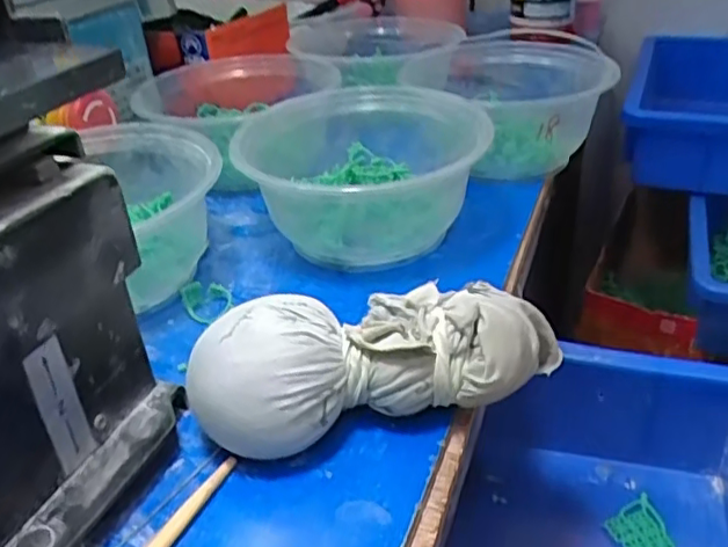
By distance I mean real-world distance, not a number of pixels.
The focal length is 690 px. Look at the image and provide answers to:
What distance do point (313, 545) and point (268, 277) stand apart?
16.2 centimetres

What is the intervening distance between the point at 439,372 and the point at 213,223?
8.53 inches

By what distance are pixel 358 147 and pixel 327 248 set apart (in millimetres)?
91

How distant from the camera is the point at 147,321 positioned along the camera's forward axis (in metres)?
0.334

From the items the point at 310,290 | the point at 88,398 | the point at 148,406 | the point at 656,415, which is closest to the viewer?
the point at 88,398

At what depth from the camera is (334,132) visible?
420mm

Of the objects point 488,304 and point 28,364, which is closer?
point 28,364

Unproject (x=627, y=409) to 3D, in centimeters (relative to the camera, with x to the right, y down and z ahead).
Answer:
(14.9, 7.7, 38.7)

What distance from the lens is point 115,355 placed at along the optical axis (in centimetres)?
24.8

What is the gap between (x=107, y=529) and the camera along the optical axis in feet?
0.772

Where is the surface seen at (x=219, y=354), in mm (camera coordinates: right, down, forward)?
(-51, 28, 242)

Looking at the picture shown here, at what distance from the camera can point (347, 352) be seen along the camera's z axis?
255 millimetres

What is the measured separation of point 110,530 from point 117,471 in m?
0.020

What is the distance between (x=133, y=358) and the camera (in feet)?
0.843

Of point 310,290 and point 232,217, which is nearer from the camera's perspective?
point 310,290

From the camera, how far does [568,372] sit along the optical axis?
0.385m

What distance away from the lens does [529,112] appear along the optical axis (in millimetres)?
394

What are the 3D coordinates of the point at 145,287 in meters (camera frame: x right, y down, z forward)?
(-0.107, 0.007, 0.335)

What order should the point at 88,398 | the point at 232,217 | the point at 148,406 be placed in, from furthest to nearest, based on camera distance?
1. the point at 232,217
2. the point at 148,406
3. the point at 88,398

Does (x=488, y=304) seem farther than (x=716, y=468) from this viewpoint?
No

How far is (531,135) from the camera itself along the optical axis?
0.421m

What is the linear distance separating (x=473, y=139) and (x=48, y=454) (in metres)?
0.255

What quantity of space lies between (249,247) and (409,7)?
51.9cm
